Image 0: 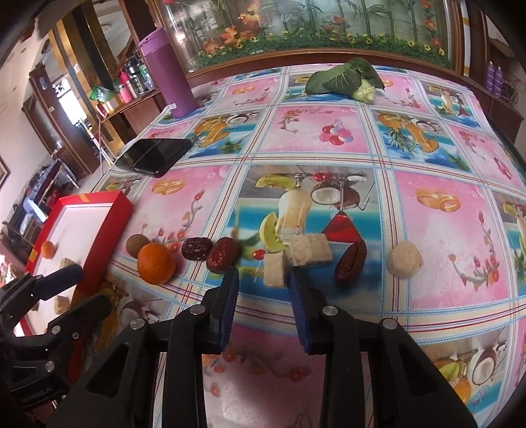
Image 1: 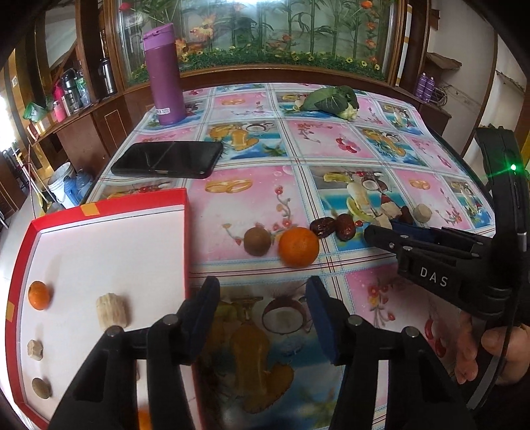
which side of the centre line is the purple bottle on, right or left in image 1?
Left.
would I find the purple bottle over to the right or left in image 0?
Left.
